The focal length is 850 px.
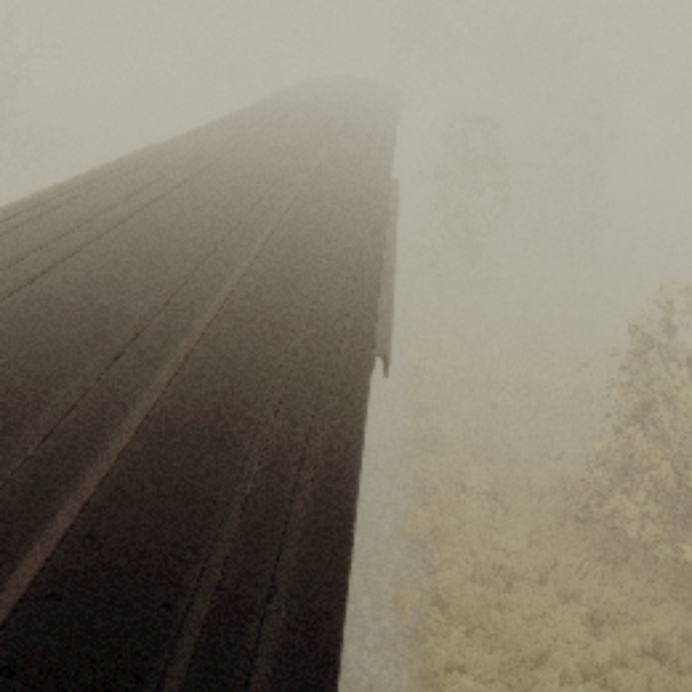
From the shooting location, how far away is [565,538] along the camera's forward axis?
1362 cm

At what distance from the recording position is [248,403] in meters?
4.19

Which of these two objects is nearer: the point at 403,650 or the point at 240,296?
the point at 240,296

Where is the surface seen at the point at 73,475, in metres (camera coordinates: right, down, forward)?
(-1.04, 0.49, 3.14)

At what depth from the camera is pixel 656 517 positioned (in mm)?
13245

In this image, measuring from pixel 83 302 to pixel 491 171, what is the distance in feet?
70.9

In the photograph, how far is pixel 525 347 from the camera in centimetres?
2250

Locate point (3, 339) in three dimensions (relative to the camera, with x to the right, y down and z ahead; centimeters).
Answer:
(-173, -3, 417)

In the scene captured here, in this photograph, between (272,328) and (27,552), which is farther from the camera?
(272,328)

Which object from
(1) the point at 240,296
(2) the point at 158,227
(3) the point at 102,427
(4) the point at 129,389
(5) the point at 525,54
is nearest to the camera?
(3) the point at 102,427

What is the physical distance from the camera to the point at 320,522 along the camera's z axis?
342 cm

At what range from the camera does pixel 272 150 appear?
463 inches

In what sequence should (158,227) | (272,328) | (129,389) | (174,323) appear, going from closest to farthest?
1. (129,389)
2. (174,323)
3. (272,328)
4. (158,227)

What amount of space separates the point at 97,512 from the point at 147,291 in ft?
8.12

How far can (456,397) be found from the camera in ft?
61.9

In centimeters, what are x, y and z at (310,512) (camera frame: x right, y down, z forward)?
(-16, 69, 347)

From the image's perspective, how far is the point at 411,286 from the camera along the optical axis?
25984mm

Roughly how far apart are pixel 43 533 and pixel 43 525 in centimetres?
9

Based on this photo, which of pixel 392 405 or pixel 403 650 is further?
pixel 392 405

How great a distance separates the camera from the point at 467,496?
15326 millimetres
